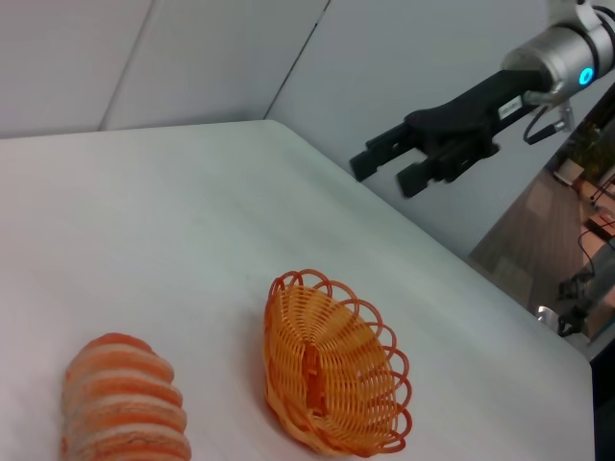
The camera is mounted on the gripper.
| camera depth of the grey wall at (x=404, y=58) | 87.9cm |
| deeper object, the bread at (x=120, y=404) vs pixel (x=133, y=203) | pixel (x=133, y=203) |
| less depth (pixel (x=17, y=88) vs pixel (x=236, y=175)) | pixel (x=17, y=88) |
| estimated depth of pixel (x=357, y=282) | 66.8cm |
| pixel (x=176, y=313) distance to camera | 46.4cm |
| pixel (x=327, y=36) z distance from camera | 92.3cm |
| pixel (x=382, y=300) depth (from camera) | 66.6cm |
